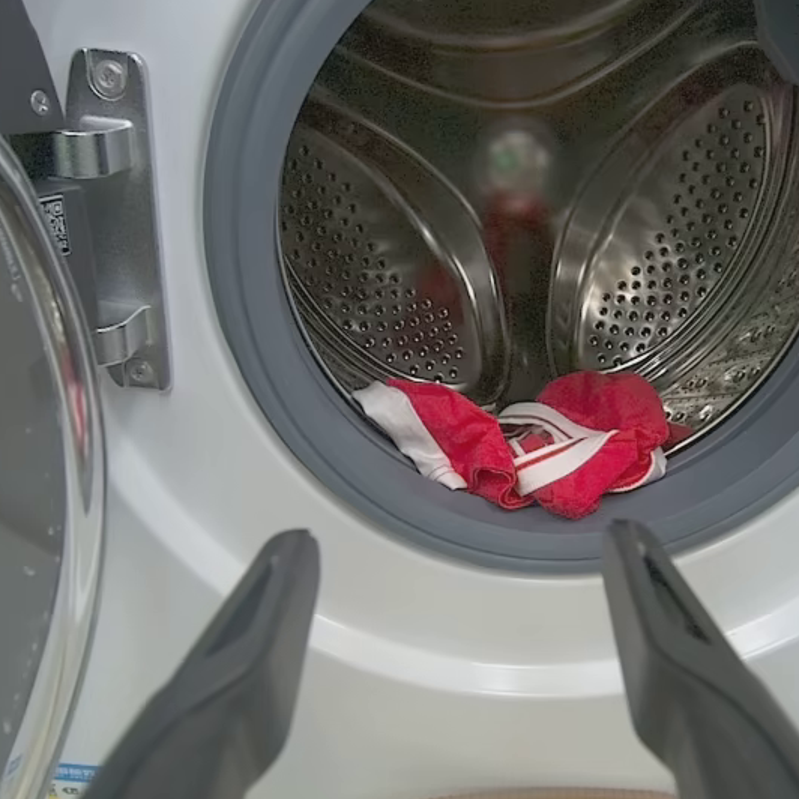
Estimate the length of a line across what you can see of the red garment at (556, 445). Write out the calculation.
True size ~ 14.6 cm
Edges: (405, 452), (665, 441)
Size in pixels = sqrt((665 - 405)**2 + (452 - 441)**2) = 260 px
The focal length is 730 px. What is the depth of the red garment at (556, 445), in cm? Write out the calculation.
Depth = focal length * true size / size in pixels = 730 * 14.6 / 260 = 41.0 cm
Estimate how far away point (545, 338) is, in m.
0.660
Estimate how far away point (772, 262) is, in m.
0.597
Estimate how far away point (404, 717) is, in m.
0.404
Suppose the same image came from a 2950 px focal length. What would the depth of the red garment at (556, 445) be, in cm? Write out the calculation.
Depth = focal length * true size / size in pixels = 2950 * 14.6 / 260 = 165.7 cm
